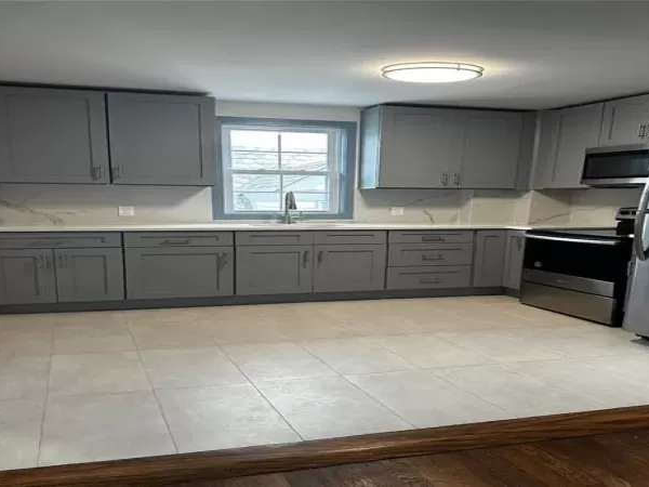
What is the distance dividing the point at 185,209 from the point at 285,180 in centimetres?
102

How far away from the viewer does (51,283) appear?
4.25m

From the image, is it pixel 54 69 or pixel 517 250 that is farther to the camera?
pixel 517 250

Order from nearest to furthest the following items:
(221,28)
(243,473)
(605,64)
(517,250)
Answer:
(243,473) < (221,28) < (605,64) < (517,250)

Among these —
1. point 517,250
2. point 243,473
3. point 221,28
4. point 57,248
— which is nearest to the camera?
point 243,473

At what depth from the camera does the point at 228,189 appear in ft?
16.7

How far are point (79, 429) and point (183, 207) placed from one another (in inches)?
115

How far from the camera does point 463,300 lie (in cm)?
507

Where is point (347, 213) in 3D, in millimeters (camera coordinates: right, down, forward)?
(252, -319, 5381)

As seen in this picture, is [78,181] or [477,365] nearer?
[477,365]

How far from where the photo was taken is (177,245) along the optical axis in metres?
4.47

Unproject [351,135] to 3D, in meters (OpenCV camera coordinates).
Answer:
(0.28, -1.13, 5.29)

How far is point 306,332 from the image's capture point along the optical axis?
382cm

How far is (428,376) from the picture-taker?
2.94 metres

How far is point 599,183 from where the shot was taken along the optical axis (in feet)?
14.4

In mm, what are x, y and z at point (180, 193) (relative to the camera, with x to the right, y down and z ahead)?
(-1385, -484, 4922)

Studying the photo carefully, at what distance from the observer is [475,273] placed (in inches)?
204

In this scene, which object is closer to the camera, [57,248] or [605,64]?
[605,64]

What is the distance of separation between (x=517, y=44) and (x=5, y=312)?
4290 mm

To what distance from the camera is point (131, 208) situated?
4.83 meters

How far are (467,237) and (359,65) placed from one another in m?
2.47

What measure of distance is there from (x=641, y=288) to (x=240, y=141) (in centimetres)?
375

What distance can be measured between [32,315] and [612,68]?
15.5 feet
